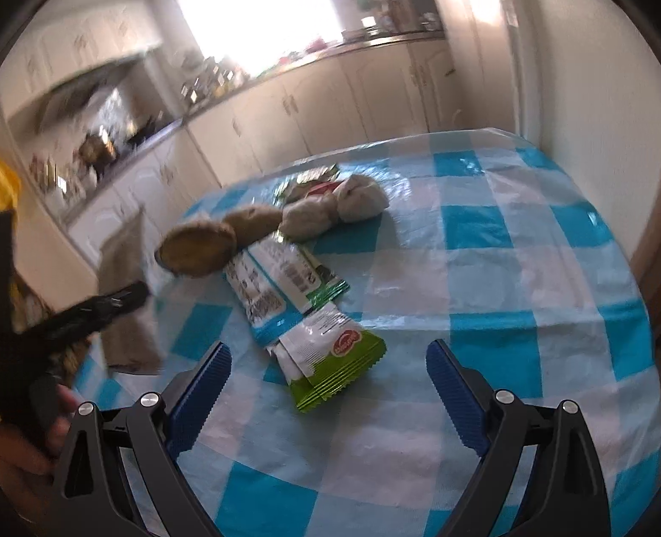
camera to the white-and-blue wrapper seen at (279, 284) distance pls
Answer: 7.6 inches.
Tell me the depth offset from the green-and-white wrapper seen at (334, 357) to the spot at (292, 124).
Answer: 54.6 inches.
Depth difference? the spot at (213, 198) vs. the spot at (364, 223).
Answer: 7.8 inches.
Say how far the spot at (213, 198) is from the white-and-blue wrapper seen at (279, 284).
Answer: 13.2 inches.
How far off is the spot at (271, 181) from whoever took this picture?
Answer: 15.3 inches.
